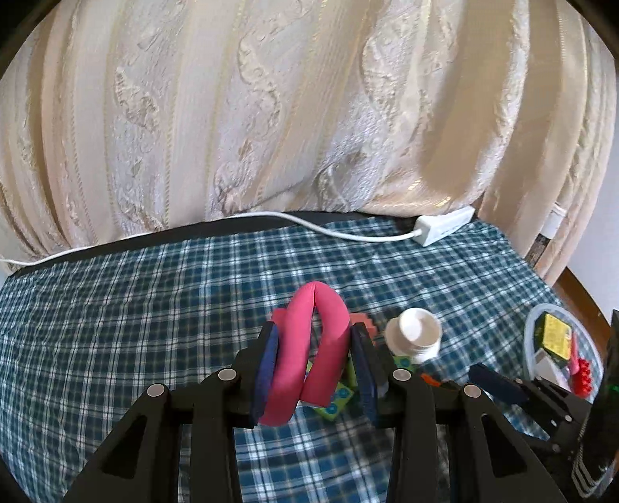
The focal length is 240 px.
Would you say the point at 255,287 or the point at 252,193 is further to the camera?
the point at 252,193

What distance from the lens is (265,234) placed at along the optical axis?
365 mm

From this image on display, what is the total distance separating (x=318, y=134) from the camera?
277 mm

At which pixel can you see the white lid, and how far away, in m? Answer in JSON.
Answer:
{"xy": [414, 333], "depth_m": 0.217}

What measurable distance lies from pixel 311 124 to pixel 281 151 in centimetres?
6.0

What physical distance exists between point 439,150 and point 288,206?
28.4cm

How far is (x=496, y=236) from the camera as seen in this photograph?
41.5 centimetres

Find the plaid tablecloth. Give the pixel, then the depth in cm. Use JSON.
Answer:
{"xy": [134, 333], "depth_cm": 21.1}

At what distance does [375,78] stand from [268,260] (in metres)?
0.263

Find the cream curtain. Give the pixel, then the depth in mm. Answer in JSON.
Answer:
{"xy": [273, 115], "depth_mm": 290}

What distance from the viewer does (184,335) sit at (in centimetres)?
22.0

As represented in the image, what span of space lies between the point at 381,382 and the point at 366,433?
0.138 metres

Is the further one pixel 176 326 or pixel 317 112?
pixel 317 112

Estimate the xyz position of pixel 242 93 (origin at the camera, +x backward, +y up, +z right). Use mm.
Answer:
(-259, 206, -87)

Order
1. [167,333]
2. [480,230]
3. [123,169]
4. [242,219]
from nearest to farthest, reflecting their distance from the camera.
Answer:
[167,333], [123,169], [242,219], [480,230]

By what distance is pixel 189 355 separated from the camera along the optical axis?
0.202 m

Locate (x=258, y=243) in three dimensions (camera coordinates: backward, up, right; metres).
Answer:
(-0.346, 0.011, -0.074)

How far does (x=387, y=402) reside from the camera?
6.5 centimetres

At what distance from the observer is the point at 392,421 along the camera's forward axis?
0.061 m

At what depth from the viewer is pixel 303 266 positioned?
1.023ft
